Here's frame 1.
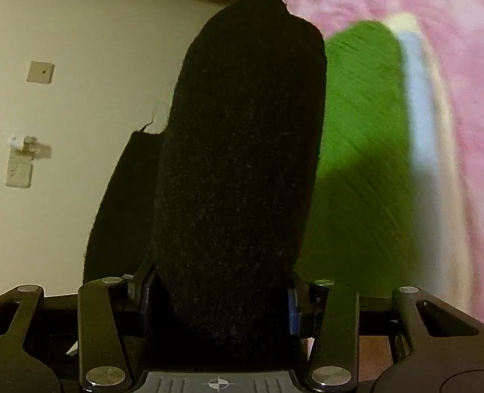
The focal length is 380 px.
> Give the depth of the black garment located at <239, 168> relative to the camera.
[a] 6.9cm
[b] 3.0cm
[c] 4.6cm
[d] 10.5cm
d
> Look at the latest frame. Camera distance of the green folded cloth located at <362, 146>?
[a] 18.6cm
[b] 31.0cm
b
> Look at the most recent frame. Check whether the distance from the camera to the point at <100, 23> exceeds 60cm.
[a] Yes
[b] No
a
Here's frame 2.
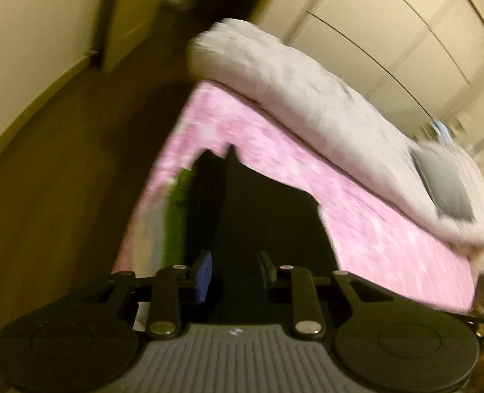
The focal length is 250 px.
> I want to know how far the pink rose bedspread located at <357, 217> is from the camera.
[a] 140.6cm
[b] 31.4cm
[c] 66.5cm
c
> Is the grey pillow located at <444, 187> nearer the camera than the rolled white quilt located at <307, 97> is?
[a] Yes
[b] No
b
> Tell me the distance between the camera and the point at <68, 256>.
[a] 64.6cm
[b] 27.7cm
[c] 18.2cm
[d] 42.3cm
a
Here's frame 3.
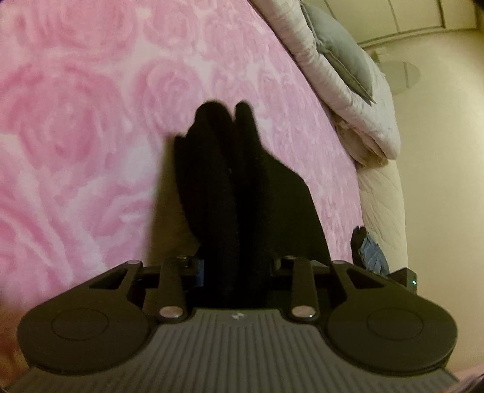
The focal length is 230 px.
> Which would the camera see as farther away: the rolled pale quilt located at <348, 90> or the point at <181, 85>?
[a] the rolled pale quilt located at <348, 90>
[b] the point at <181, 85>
a
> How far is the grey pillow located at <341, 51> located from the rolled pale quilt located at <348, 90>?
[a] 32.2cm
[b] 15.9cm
b
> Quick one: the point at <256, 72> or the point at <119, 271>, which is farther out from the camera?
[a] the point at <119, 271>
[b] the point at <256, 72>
b
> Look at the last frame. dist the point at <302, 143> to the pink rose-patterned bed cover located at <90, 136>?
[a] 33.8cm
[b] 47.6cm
b
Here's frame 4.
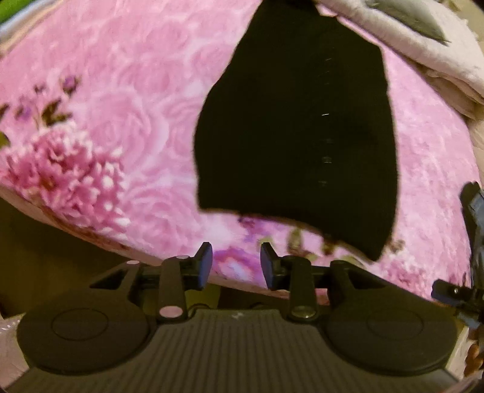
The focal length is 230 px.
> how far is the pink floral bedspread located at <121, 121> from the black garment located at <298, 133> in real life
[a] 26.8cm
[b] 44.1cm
a
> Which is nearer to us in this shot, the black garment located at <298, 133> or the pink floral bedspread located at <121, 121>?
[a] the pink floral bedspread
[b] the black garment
a
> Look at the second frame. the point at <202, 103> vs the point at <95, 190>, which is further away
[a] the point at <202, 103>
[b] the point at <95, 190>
b
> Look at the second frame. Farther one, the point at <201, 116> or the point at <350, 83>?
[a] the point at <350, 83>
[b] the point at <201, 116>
a
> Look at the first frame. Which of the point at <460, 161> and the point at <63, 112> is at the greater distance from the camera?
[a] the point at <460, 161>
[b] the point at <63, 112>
b
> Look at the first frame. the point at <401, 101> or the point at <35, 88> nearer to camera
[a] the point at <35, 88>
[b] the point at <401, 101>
b
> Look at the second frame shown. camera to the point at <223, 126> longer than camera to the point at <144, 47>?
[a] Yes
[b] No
b
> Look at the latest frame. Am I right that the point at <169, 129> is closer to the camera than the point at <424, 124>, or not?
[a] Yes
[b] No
a
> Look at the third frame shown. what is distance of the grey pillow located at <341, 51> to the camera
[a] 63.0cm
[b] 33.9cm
a
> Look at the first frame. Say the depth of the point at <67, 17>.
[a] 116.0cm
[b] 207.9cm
a
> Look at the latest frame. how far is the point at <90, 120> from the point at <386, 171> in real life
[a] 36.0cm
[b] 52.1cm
b
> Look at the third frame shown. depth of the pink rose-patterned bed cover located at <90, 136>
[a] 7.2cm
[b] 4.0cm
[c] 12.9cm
c
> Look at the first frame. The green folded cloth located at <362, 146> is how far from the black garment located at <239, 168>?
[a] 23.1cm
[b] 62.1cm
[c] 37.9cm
a
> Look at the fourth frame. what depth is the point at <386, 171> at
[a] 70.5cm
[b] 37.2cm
b
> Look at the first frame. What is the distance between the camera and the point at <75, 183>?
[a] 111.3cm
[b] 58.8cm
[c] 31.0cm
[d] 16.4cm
a
